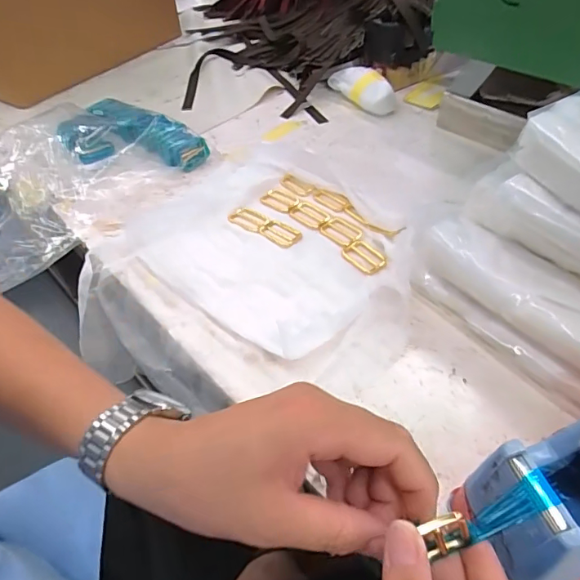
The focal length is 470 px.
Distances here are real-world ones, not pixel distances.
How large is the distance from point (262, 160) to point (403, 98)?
0.284 meters

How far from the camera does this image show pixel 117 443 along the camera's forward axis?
0.266m

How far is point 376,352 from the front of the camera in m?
0.409

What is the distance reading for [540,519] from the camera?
236 millimetres

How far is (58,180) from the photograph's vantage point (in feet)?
1.884

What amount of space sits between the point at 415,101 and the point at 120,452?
661mm

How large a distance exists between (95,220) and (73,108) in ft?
0.698

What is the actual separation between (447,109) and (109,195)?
458 mm

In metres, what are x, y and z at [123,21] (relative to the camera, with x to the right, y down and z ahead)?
(-0.329, -0.531, 0.934)

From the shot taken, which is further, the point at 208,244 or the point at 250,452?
the point at 208,244

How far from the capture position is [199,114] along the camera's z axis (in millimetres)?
726

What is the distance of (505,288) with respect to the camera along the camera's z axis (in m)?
0.378

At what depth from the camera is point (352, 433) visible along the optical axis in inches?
9.13

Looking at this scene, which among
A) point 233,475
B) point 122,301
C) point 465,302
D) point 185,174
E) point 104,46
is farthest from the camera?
point 104,46

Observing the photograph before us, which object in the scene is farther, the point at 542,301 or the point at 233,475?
the point at 542,301

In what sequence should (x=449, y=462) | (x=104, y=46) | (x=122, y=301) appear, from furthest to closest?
1. (x=104, y=46)
2. (x=122, y=301)
3. (x=449, y=462)

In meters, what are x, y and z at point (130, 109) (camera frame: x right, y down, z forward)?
(-0.234, -0.264, 0.690)

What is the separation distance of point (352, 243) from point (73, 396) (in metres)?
0.314

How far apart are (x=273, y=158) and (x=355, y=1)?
18.44 inches

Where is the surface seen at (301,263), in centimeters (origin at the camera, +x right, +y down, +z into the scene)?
(1.2, -2.7, 48.4)

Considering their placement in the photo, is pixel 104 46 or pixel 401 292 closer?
pixel 401 292

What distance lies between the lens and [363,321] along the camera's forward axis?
422 millimetres

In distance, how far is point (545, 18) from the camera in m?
0.376
